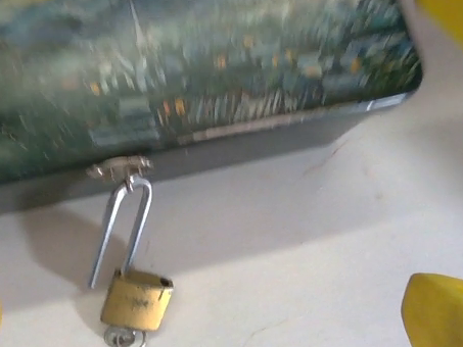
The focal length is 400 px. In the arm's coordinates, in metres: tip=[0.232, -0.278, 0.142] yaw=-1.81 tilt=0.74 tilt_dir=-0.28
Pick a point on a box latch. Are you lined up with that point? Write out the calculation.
Box latch: pixel (120, 168)
Spot straight below the gripper: (192, 273)
Gap right in the image: about -0.027 m
Gap up in the image: about 0.039 m
Image right, in the arm's axes = (cos(yaw), sin(yaw)) = (cos(-1.81), sin(-1.81)) = (-0.237, -0.972)
Image up, in the arm's axes = (-sin(yaw), cos(yaw)) = (0.972, -0.237)
Move = gap right * image right + gap up * image up = -0.027 * (-0.237, -0.972) + 0.039 * (0.972, -0.237) = (0.044, 0.017) m
New position = tip + move = (0.232, -0.278) + (0.044, 0.017) = (0.276, -0.261) m
Distance to move = sqrt(0.044^2 + 0.017^2) = 0.047 m
Lined up (within 0.02 m)? 0.047 >= 0.02, so no
